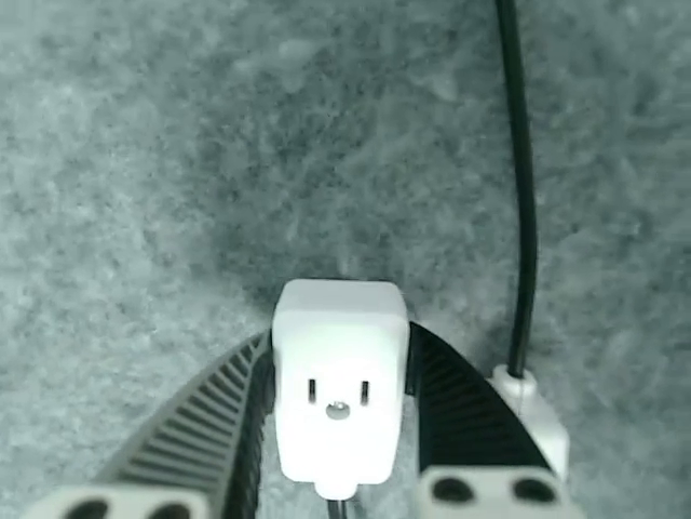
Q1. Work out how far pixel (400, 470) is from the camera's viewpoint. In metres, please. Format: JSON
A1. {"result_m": 0.155}

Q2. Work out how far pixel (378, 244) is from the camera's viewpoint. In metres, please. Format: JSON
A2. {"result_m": 0.118}

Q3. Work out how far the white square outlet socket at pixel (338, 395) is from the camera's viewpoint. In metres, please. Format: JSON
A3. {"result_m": 0.114}

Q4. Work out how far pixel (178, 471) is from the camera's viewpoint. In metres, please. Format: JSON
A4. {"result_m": 0.078}

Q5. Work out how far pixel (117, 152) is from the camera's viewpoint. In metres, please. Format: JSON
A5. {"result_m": 0.108}

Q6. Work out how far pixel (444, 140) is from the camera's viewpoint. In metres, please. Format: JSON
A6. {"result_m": 0.107}

